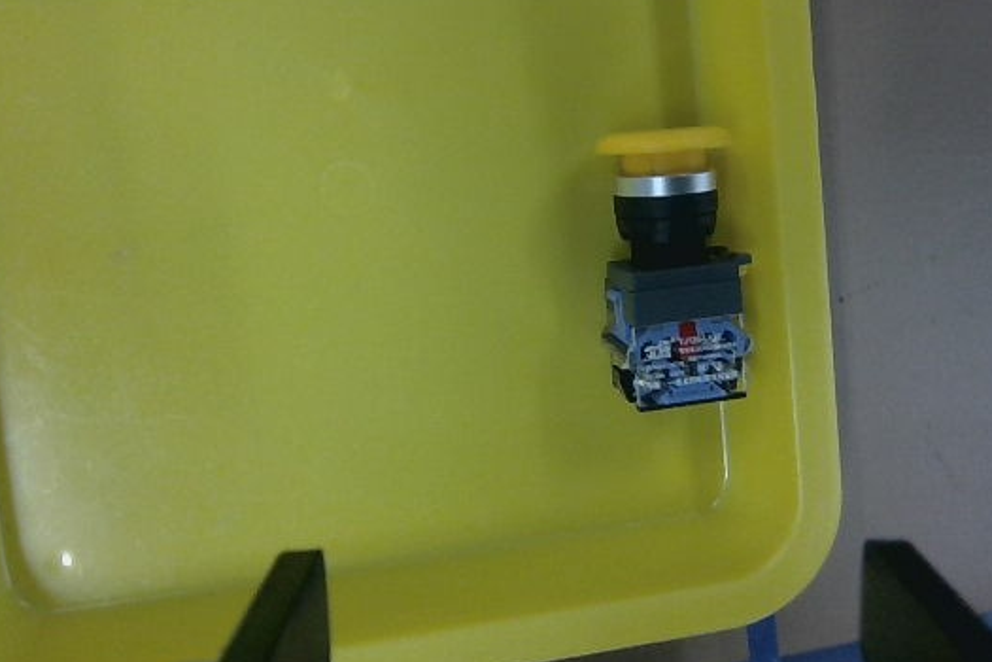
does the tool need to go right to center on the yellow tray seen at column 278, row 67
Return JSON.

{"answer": false}

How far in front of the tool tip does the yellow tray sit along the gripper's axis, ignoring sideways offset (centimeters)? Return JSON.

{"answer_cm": 10.1}

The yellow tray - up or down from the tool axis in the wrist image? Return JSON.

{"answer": "up"}

